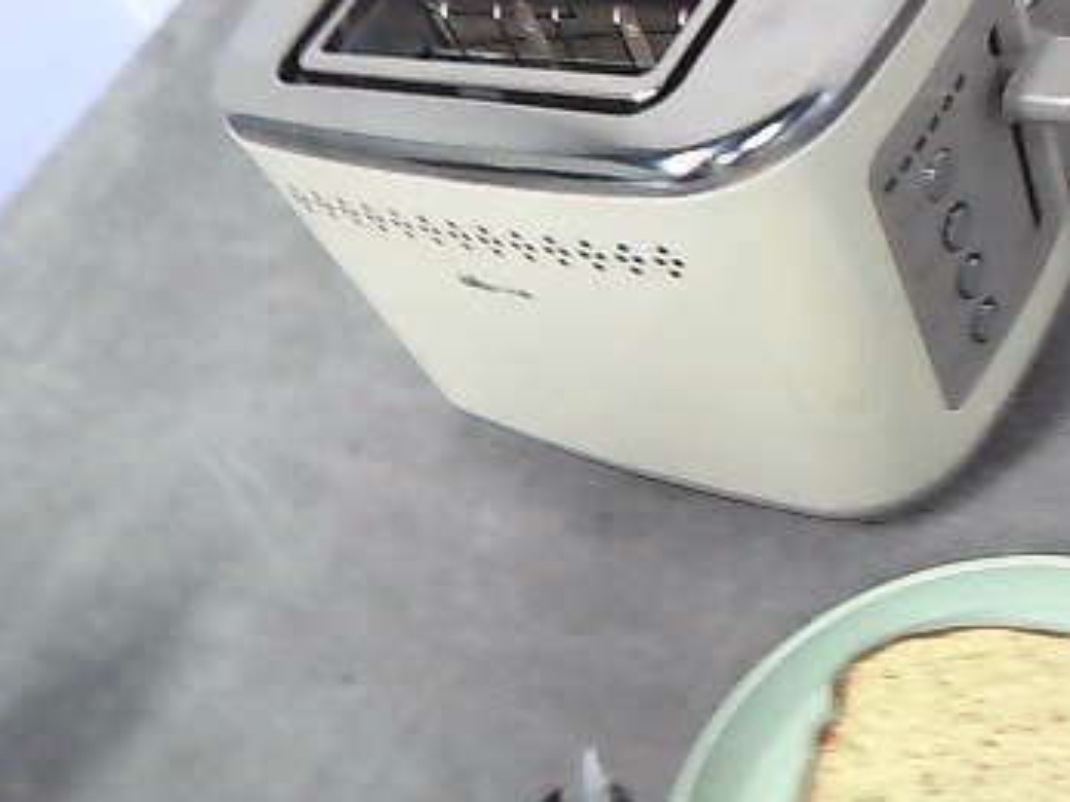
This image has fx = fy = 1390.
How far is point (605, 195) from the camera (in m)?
0.376
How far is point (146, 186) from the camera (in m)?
0.825
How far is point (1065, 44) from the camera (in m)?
0.399
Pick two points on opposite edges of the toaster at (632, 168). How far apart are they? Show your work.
True span ~ 26.3 cm
Opposite edges: (260, 168), (1062, 168)
Span in pixels = 1062 - 260 = 802 px
